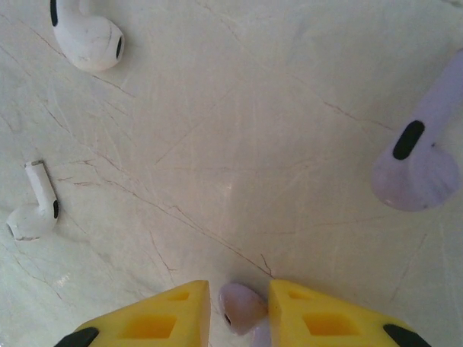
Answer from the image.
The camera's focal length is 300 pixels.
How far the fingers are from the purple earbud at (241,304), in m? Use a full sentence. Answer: Distance from the claw tips to the purple earbud at (241,304) is estimated at 0.003 m.
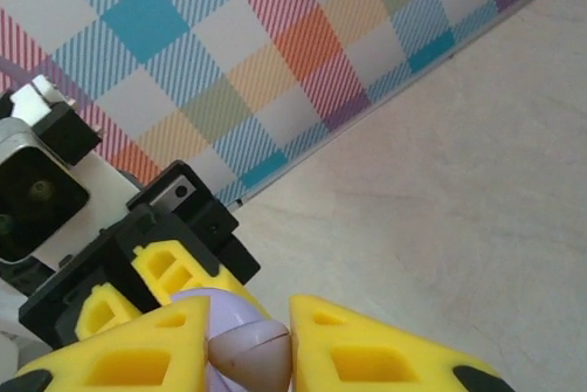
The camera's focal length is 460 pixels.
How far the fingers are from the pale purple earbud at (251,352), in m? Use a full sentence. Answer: Distance from the claw tips to the pale purple earbud at (251,352) is estimated at 0.010 m.
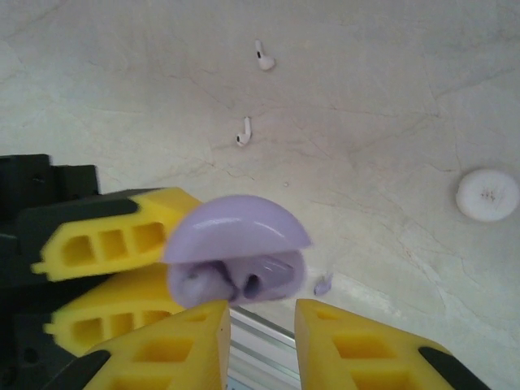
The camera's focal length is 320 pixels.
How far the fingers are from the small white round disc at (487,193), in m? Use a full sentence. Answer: Distance from the claw tips to the small white round disc at (487,193) is estimated at 0.282 m.
